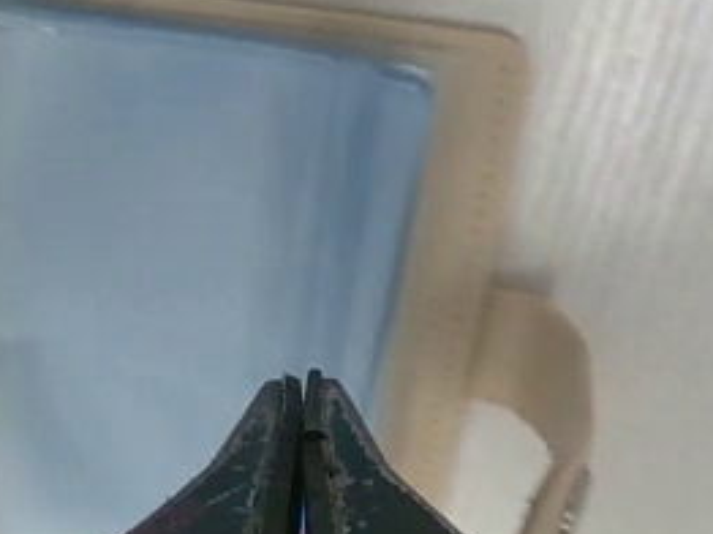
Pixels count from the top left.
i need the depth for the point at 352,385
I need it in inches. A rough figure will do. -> About 7 inches.
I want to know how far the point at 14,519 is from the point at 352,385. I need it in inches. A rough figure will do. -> About 3 inches apart.
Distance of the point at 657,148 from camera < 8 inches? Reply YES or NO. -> YES
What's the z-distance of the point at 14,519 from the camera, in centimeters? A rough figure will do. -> Maybe 19 centimeters.
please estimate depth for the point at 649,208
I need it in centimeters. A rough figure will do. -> 17 centimeters or so.
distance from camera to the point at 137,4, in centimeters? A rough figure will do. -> 15 centimeters or so.
